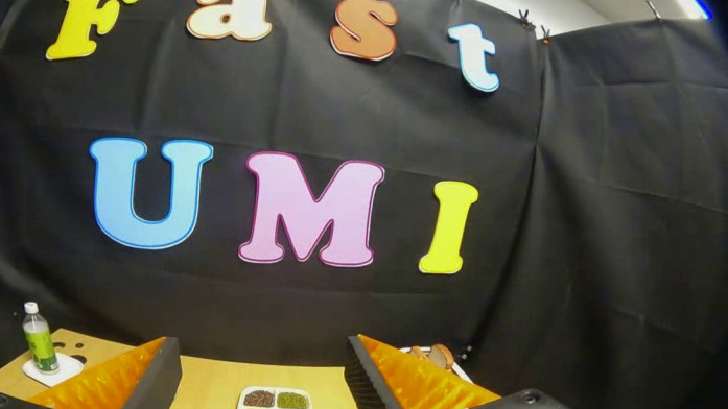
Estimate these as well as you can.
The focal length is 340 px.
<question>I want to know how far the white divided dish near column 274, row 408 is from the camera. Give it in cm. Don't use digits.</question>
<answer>Fifty-eight centimetres</answer>
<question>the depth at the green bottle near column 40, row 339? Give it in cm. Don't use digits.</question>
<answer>Forty-two centimetres</answer>
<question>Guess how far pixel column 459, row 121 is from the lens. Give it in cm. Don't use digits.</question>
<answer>Ninety-three centimetres</answer>
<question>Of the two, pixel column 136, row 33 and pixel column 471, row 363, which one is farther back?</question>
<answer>Pixel column 471, row 363</answer>
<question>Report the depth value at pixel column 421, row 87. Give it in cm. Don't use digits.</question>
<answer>Eighty-nine centimetres</answer>
